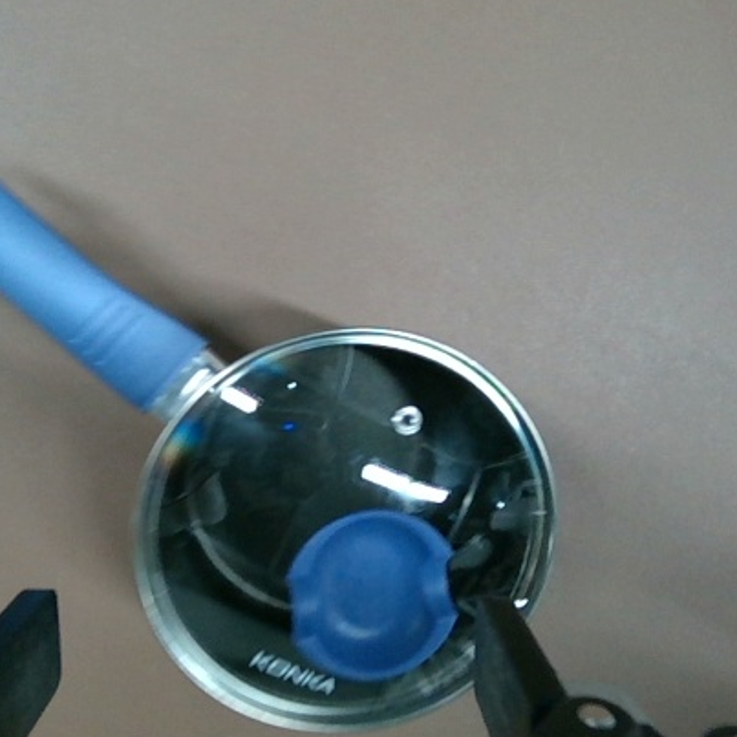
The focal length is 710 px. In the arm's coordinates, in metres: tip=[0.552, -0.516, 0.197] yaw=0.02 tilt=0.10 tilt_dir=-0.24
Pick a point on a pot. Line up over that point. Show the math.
Pot: at (346, 525)
Spot straight below the gripper: (257, 491)
Offset right in the picture ≈ 0.029 m
Offset up in the picture ≈ -0.001 m
Picture right, in the arm's axes = (cos(yaw), sin(yaw)) = (cos(0.02), sin(0.02)) = (1.000, 0.020)
Picture up, in the arm's axes = (-sin(yaw), cos(yaw)) = (-0.020, 1.000)
Move = offset right × picture right + offset up × picture up = 0.029 × (1.000, 0.020) + (-0.001) × (-0.020, 1.000) = (0.029, 0.000) m
Goal = tip + move = (0.552, -0.516) + (0.029, 0.000) = (0.581, -0.516) m
Distance to move = √(0.029² + 0.000²) = 0.029 m
Lined up before the move (within 0.02 m)? 0.029 ≥ 0.02, so no
